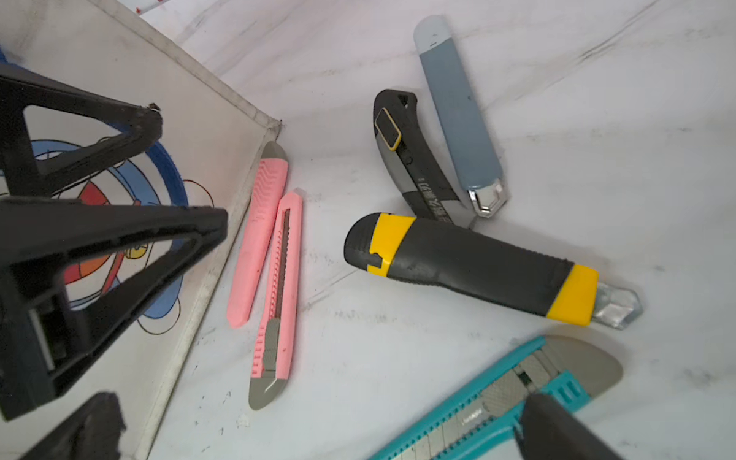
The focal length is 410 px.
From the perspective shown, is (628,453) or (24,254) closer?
(24,254)

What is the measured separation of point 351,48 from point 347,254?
0.670ft

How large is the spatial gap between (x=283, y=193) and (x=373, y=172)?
92 millimetres

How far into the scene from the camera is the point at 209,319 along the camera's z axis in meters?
0.367

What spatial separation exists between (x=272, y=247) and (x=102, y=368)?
160 mm

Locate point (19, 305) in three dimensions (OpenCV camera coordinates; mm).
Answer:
(-92, 19, 101)

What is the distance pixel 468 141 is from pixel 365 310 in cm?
13.0

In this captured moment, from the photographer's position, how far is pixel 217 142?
356mm

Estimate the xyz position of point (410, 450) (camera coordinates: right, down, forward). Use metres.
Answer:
(0.022, 0.116, 0.254)

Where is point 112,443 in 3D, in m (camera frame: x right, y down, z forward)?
(-0.059, 0.045, 0.093)

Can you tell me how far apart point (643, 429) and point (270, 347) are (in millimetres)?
218

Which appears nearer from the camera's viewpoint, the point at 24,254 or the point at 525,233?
the point at 24,254

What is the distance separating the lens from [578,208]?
25.7cm

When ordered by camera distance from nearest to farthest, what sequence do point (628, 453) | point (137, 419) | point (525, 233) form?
point (628, 453) → point (525, 233) → point (137, 419)

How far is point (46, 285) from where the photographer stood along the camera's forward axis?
10.5cm

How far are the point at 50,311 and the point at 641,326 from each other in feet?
0.841

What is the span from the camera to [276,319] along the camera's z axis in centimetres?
31.5

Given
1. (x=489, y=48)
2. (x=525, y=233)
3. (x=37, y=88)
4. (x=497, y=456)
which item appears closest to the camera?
(x=37, y=88)

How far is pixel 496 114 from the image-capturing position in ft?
0.979

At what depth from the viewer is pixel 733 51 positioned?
24.4cm

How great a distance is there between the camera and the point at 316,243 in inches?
13.23

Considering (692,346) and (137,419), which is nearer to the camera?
(692,346)

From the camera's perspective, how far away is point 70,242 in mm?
102
